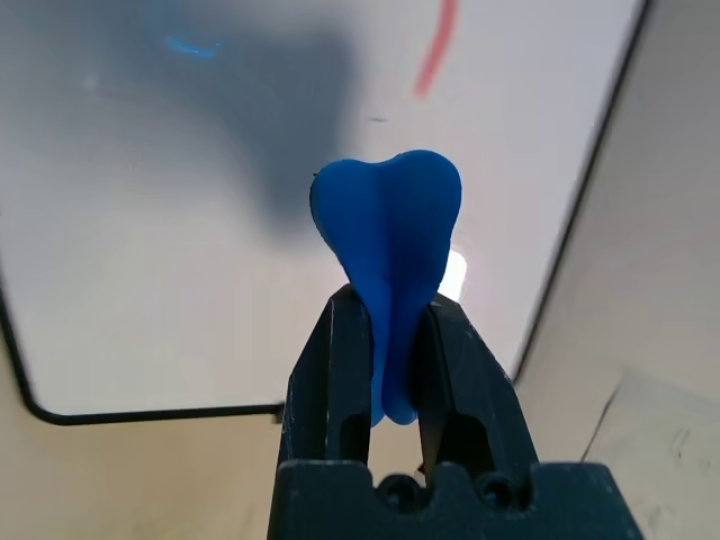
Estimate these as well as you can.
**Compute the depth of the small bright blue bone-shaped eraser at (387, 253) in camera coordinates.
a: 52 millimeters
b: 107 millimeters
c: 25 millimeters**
b: 107 millimeters

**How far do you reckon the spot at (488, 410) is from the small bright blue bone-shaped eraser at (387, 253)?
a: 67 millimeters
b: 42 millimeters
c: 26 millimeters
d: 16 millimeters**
b: 42 millimeters

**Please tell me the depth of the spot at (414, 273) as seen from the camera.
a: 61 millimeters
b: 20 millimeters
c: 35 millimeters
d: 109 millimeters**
d: 109 millimeters

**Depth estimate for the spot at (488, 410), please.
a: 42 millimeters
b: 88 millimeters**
b: 88 millimeters

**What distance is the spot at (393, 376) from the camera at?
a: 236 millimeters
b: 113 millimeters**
b: 113 millimeters

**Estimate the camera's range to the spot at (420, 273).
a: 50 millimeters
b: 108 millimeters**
b: 108 millimeters

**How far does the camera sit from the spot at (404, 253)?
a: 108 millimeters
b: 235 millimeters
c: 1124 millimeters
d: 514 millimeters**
a: 108 millimeters

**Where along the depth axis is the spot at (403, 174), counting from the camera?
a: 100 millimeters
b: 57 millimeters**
a: 100 millimeters

